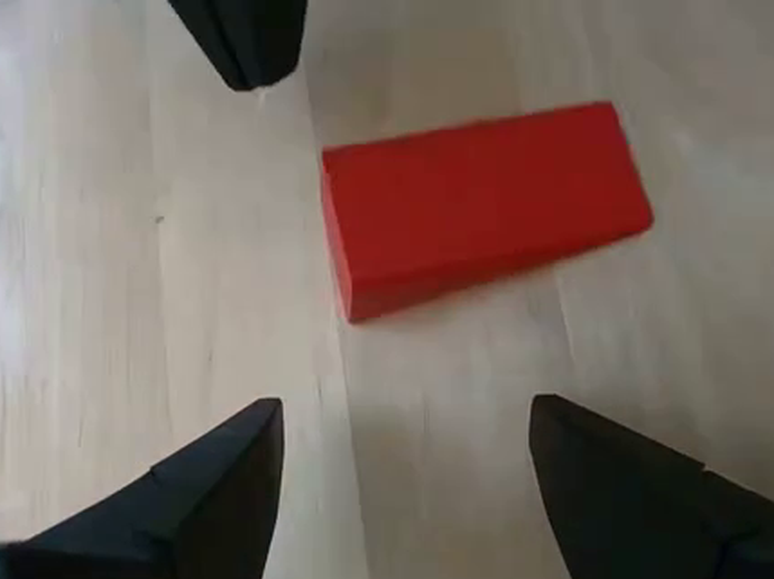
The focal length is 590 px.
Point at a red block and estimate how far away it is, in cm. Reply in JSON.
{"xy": [482, 204], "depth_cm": 11.2}
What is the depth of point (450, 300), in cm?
12.4
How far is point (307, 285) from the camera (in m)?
0.136
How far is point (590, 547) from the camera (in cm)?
8.5
